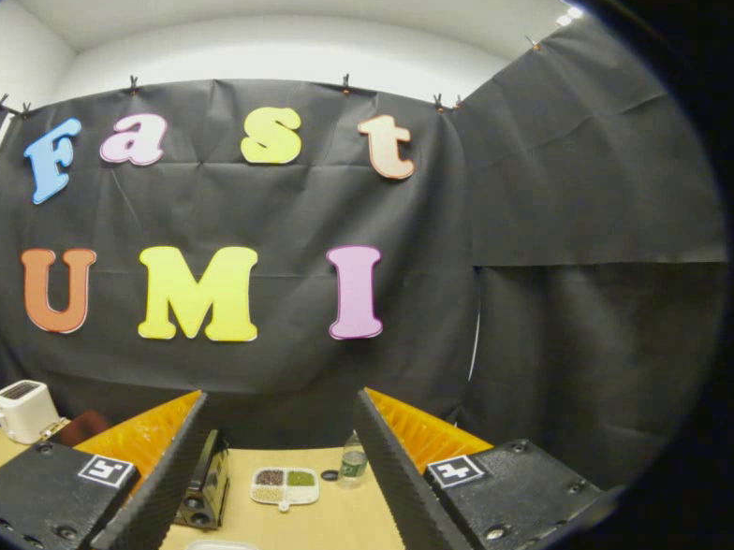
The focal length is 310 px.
If I'm looking through this camera, how far away is the surface at <275, 430>? Measure in inches.
Answer: 30.6
Please report the distance between the lens and the surface at <327, 459>. Measure in inches.
Answer: 27.4
Need to know how much deeper the surface at <66, 215> is than the surface at <214, 479>. Measure in inches.
Answer: 4.8
please estimate depth for the surface at <119, 322>
Measure in inches.
Answer: 23.6
60 inches — is the surface at <235, 336> closer than that to the camera?
Answer: Yep.
distance the surface at <327, 459> and the surface at <235, 336>
Measure in inches.
Answer: 19.5
